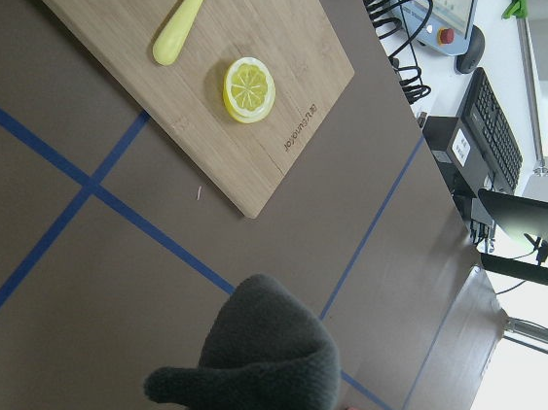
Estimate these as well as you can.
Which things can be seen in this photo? A cutting board, a lemon slice, a yellow utensil-like item, a dark gripper, a keyboard, a mouse, a coiled cable and a control device with a red button.
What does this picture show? A brown tabletop marked with blue lines holds a wooden cutting board with a lemon slice and a yellow-handled item on it, with a dark gripper in the foreground and computer equipment off to the side.
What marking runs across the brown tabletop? Blue lines that cross one another.
Camera distance of pixel (480, 73)? (Unit: cm) Format: JSON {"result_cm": 106}
